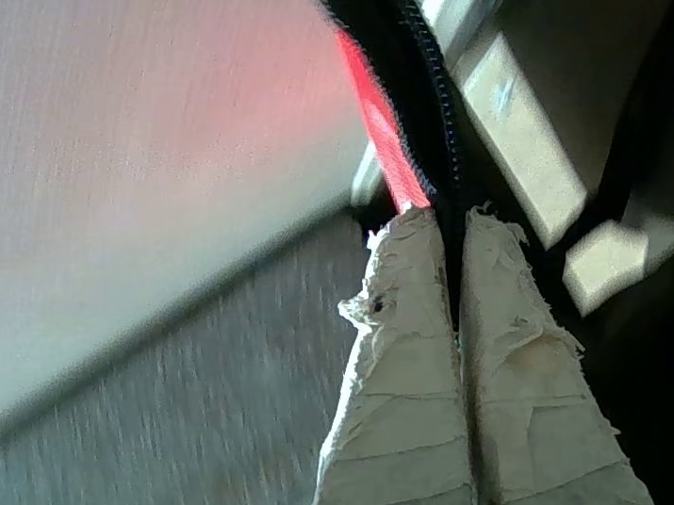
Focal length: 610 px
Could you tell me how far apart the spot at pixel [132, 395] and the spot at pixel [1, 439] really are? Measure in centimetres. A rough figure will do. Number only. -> 14
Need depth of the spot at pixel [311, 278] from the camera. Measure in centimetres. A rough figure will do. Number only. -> 71
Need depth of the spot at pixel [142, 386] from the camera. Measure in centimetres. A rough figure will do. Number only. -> 69
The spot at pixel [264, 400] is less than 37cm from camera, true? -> No.
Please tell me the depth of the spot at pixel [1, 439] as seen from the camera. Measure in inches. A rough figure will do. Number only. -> 27
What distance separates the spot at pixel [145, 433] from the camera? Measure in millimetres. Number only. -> 686
